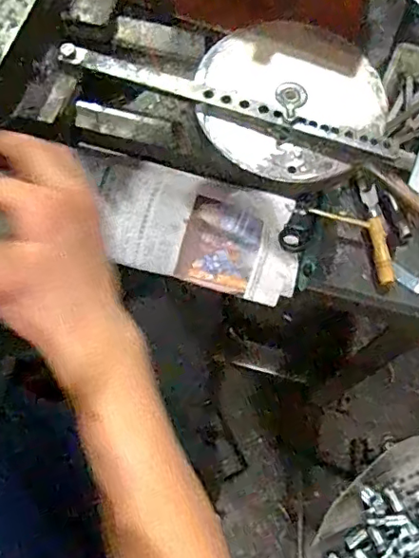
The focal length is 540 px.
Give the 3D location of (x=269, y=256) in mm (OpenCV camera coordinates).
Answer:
(66, -27, 595)

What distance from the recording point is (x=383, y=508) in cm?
56.4

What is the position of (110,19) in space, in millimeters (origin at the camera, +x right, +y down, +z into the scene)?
(-109, -286, 572)

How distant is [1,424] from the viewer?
331mm

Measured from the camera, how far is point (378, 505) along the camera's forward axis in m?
0.565

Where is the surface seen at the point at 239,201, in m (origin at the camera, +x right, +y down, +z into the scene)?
(0.034, -0.088, 0.596)

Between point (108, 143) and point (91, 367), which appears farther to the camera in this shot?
point (108, 143)

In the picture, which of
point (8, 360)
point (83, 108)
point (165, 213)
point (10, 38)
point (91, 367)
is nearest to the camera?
point (91, 367)

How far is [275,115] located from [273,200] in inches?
4.92

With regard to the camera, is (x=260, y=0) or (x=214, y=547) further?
(x=260, y=0)

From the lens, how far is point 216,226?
23.52 inches

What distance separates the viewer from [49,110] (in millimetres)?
512

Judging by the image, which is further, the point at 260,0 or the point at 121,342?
the point at 260,0

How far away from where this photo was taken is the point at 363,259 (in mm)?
613

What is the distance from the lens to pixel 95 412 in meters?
0.299

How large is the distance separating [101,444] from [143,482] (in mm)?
31

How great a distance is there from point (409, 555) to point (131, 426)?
0.389 meters

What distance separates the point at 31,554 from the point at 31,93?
0.376 m

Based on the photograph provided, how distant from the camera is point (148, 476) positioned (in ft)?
1.002

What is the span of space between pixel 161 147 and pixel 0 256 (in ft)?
0.955

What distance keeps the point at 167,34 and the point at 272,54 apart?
0.407 ft

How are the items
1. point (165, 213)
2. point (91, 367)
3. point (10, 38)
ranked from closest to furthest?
1. point (91, 367)
2. point (10, 38)
3. point (165, 213)

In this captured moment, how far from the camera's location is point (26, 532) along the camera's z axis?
0.320 meters
